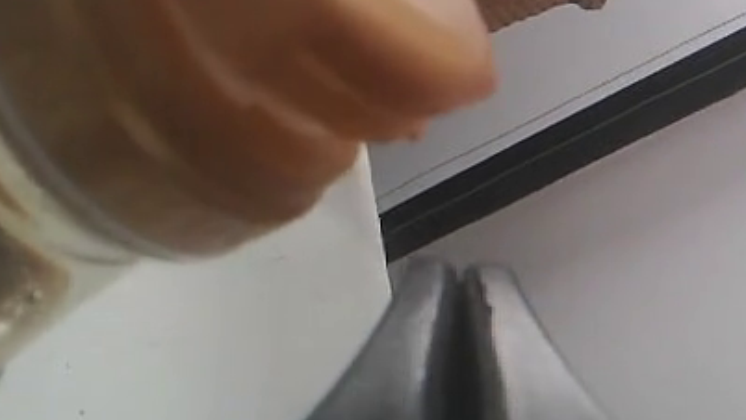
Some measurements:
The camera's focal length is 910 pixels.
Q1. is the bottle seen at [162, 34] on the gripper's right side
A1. no

